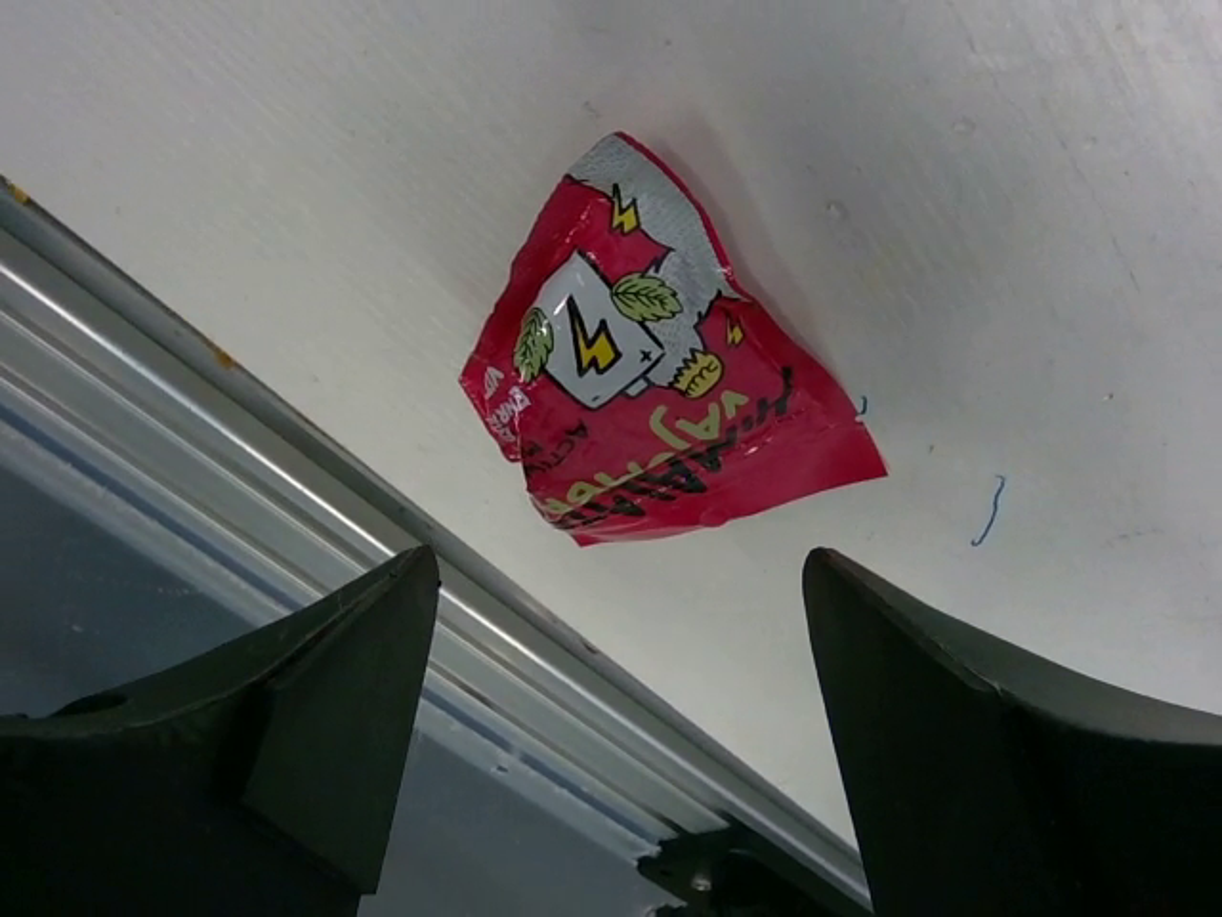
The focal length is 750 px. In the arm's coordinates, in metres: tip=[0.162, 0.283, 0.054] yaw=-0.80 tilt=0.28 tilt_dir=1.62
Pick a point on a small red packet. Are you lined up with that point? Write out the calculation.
Small red packet: at (650, 409)
Where the gripper would land: (644, 478)
Error right in the picture ≈ 0.001 m
Error up in the picture ≈ 0.020 m
Picture right, in the arm's axes = (cos(yaw), sin(yaw)) = (cos(-0.80), sin(-0.80)) = (0.697, -0.717)
Picture up, in the arm's axes = (-sin(yaw), cos(yaw)) = (0.717, 0.697)
Move = error right × picture right + error up × picture up = 0.001 × (0.697, -0.717) + 0.020 × (0.717, 0.697) = (0.015, 0.013) m
New position = tip + move = (0.162, 0.283) + (0.015, 0.013) = (0.177, 0.296) m
Length of the move = √(0.015² + 0.013²) = 0.01985 m
Lined up (within 0.02 m)? 0.01985 < 0.02, so yes
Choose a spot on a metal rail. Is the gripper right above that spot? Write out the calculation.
Metal rail: at (287, 507)
Where the gripper would land: (644, 478)
Error right in the picture ≈ -0.120 m
Error up in the picture ≈ -0.052 m
Picture right, in the arm's axes = (cos(yaw), sin(yaw)) = (cos(-0.80), sin(-0.80)) = (0.697, -0.717)
Picture up, in the arm's axes = (-sin(yaw), cos(yaw)) = (0.717, 0.697)
Move = error right × picture right + error up × picture up = -0.120 × (0.697, -0.717) + (-0.052) × (0.717, 0.697) = (-0.121, 0.050) m
New position = tip + move = (0.162, 0.283) + (-0.121, 0.050) = (0.041, 0.333) m
Length of the move = √((-0.121)² + 0.050²) = 0.131 m
Lined up (within 0.02 m)? 0.131 ≥ 0.02, so no
